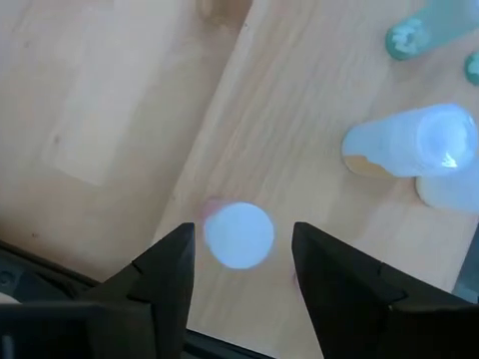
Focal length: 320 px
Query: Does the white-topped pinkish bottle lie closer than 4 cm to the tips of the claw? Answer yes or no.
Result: Yes.
